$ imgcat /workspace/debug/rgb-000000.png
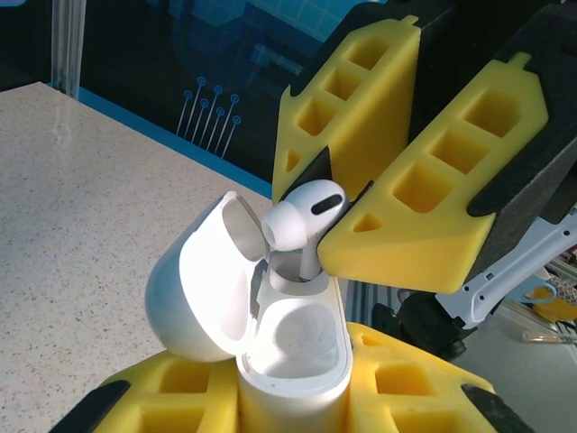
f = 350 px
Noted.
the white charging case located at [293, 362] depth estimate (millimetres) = 67
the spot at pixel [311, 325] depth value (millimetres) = 74
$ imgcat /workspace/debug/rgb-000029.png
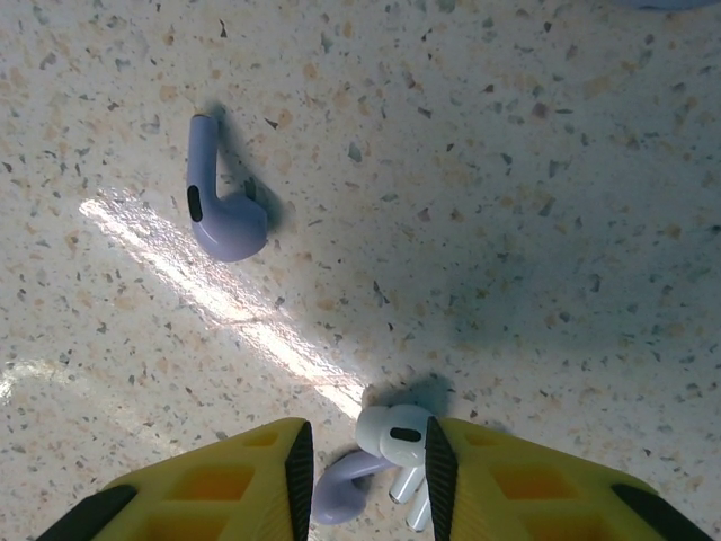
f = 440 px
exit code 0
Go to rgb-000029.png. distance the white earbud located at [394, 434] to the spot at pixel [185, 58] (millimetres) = 102
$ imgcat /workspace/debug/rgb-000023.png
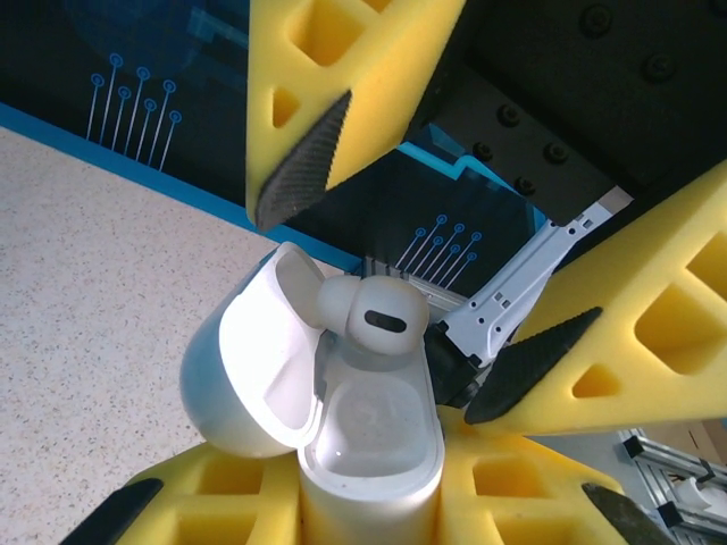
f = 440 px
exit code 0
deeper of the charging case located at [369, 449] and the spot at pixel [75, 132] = spot at pixel [75, 132]
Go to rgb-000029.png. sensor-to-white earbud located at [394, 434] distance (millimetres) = 111
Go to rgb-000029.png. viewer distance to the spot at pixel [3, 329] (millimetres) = 127
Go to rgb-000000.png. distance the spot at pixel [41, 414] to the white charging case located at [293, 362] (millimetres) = 366
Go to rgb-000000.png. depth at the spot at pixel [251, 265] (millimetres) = 81
